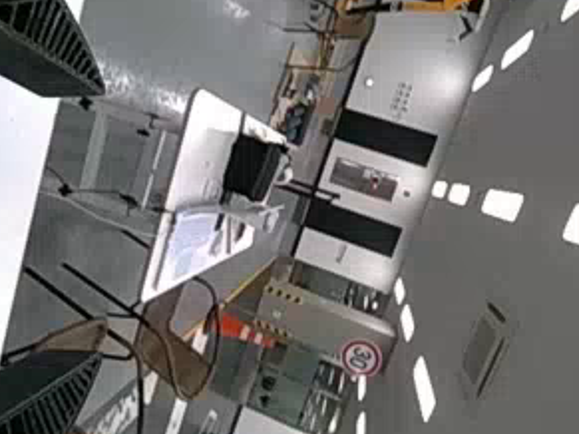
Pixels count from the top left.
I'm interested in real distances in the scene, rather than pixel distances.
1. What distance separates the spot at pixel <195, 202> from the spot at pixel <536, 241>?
3.47 metres
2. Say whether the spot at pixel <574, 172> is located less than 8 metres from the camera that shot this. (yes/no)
yes
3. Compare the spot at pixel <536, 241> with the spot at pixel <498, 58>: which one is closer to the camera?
the spot at pixel <536, 241>
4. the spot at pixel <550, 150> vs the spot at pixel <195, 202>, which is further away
the spot at pixel <550, 150>
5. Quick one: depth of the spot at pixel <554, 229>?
3.57 metres
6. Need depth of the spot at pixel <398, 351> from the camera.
7.06 metres
